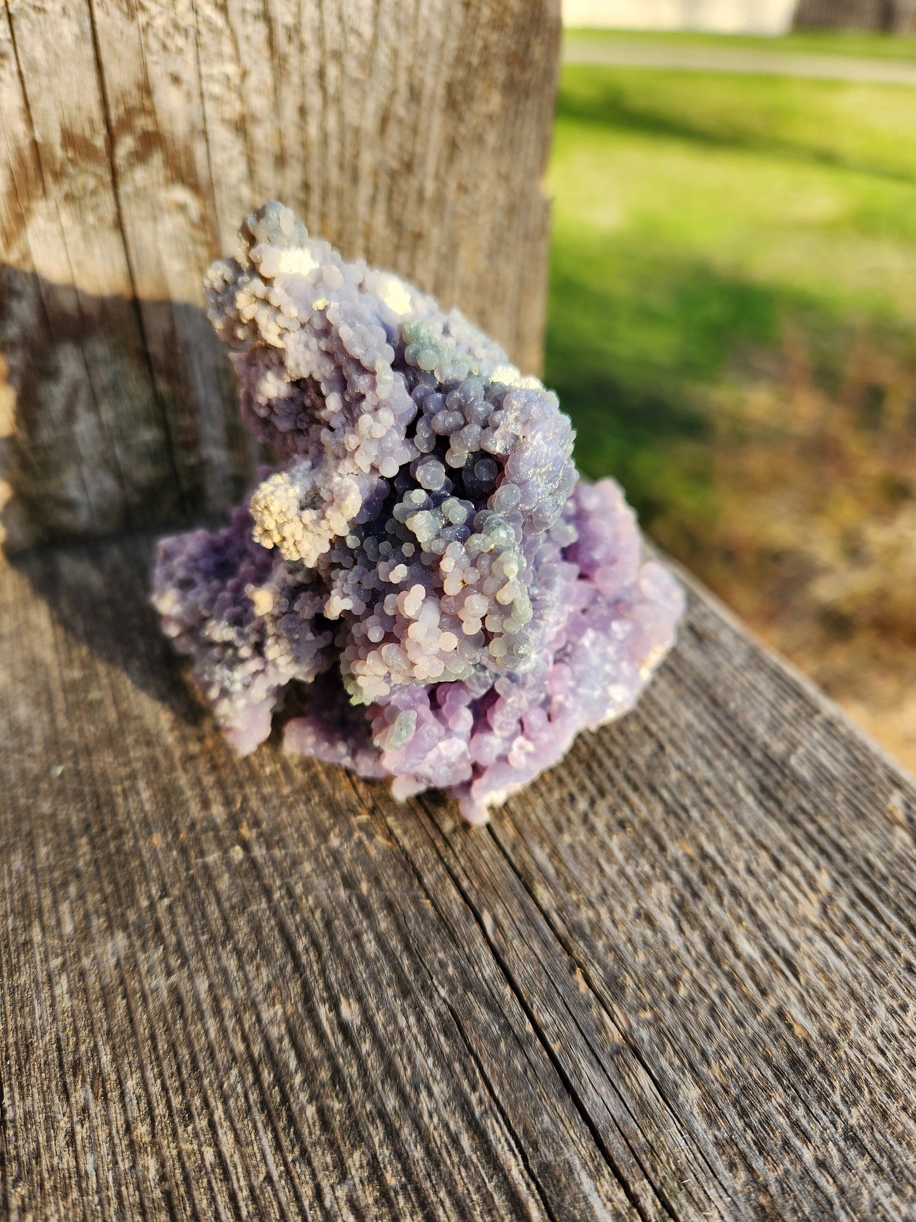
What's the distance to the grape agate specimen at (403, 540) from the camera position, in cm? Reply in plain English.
From where the picture was taken, the grape agate specimen at (403, 540) is about 14.4 centimeters away.
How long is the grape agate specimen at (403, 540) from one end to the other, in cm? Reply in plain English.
Lengthwise, the grape agate specimen at (403, 540) comes in at around 8.5 centimeters.
